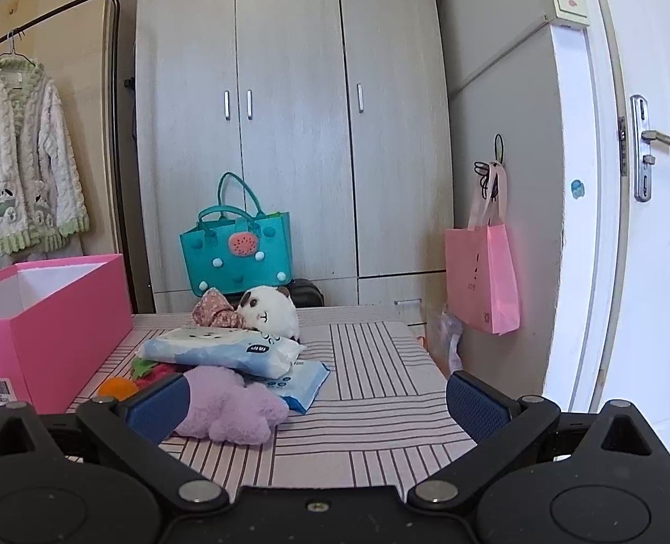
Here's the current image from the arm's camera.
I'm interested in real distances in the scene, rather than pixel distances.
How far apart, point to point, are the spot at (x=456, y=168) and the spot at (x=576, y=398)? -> approximately 85.8 centimetres
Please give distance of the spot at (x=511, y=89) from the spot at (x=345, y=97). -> approximately 55.3 centimetres
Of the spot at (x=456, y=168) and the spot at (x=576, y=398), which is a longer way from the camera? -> the spot at (x=456, y=168)
